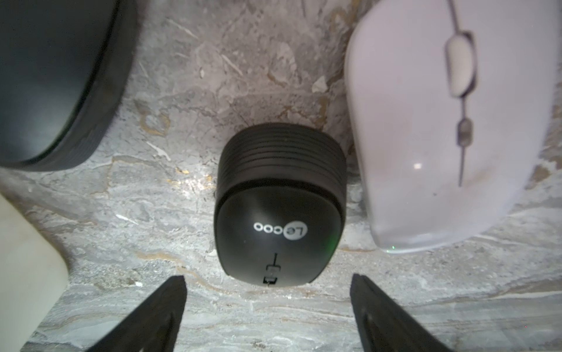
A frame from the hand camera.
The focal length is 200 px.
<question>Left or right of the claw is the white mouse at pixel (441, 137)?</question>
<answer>right</answer>
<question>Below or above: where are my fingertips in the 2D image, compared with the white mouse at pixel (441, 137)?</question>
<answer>below</answer>
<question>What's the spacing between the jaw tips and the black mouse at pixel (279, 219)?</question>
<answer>0.04 meters</answer>
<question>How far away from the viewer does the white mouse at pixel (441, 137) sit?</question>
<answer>0.06 meters</answer>
